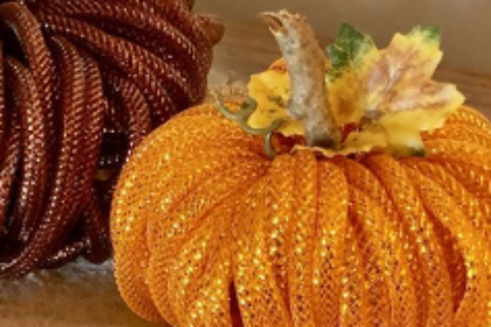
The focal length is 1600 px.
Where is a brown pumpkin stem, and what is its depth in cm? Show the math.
Location: (305, 77)
Endpoints: (284, 11), (328, 147)
Size in the image = √((328 - 284)² + (147 - 11)²) = 143 px
Actual size ≈ 4.9 cm
Depth = focal length × actual size / size in the image = 1600 × 4.9 / 143 = 54.8 cm
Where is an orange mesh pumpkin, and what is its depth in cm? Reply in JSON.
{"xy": [328, 249], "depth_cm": 53.6}
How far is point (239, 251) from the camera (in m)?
0.548
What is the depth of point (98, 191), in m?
0.661
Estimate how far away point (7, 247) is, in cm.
66.2
